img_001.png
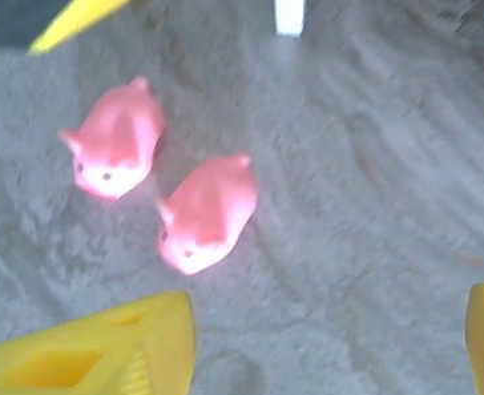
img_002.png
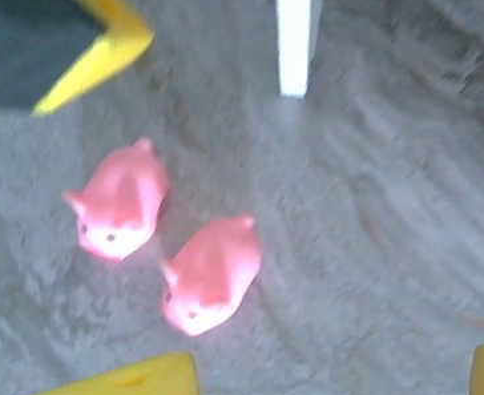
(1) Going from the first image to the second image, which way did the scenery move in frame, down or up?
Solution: down
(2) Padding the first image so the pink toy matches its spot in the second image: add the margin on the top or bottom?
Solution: top
